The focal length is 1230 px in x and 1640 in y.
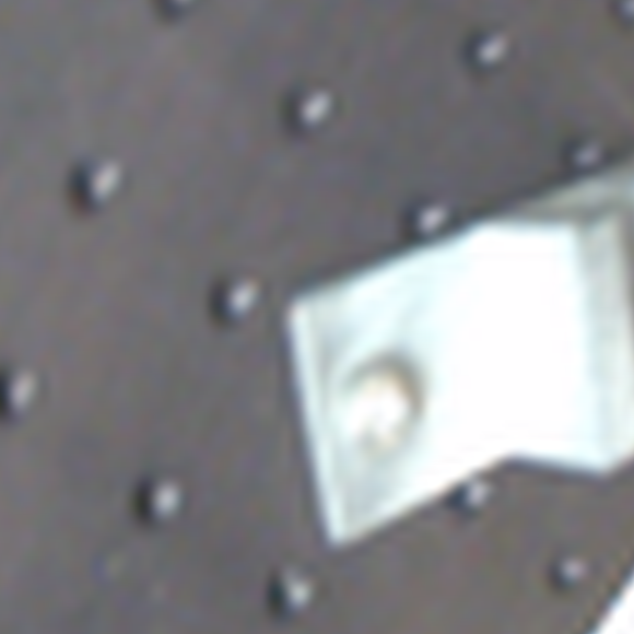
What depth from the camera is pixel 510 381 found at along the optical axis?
0.651 feet

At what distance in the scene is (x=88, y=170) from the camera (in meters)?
0.17

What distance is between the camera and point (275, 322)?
0.18 metres

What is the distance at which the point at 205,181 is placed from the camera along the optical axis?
0.588 ft

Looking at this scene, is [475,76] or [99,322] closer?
[99,322]

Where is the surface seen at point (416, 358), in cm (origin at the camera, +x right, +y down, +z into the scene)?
(1.6, 0.5, 19.4)

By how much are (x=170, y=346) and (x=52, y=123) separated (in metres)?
0.03

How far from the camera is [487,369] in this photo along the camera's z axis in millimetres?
200

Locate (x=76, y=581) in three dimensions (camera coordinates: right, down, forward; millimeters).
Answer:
(-34, 28, 171)

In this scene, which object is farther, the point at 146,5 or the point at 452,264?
the point at 452,264

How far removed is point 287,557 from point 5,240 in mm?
56

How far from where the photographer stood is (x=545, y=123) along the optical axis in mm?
210

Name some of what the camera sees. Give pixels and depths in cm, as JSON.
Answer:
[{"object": "metal fixture", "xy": [498, 369], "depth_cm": 20.0}]

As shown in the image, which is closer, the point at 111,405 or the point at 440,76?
the point at 111,405

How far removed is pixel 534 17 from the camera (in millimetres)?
208

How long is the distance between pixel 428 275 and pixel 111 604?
0.06 m

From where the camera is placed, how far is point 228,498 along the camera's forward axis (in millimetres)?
182

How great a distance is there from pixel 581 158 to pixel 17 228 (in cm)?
10.3
